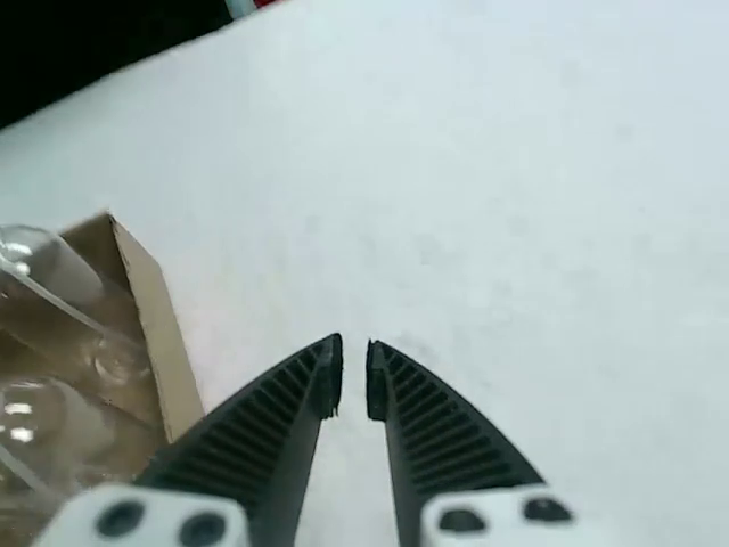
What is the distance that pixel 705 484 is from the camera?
7.85 inches

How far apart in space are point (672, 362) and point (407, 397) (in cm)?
17.1

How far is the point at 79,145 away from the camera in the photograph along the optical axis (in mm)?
402

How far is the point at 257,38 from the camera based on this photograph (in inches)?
17.35

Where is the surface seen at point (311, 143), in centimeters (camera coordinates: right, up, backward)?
(-4.2, 8.9, -35.2)

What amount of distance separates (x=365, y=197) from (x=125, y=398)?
175 mm

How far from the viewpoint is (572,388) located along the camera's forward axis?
23.0 centimetres

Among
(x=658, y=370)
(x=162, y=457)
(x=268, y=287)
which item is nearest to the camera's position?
(x=162, y=457)

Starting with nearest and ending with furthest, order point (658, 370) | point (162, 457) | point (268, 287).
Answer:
point (162, 457) < point (658, 370) < point (268, 287)

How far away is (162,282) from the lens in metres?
0.298

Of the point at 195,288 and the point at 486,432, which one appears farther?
the point at 195,288

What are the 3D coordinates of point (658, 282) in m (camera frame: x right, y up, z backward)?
(0.138, -0.004, -0.248)

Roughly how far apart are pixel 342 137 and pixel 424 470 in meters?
0.291

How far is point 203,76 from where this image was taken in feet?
1.386

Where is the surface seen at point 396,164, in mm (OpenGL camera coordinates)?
(15, 69, -325)

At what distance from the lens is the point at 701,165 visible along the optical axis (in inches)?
11.08

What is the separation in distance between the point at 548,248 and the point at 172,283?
21.3cm

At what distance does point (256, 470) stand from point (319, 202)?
0.796 ft

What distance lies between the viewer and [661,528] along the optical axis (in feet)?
0.637

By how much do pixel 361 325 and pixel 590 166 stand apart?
0.160 meters

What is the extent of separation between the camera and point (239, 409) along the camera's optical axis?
0.102 m

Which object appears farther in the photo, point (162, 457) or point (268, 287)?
point (268, 287)

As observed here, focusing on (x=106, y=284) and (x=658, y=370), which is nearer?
(x=658, y=370)
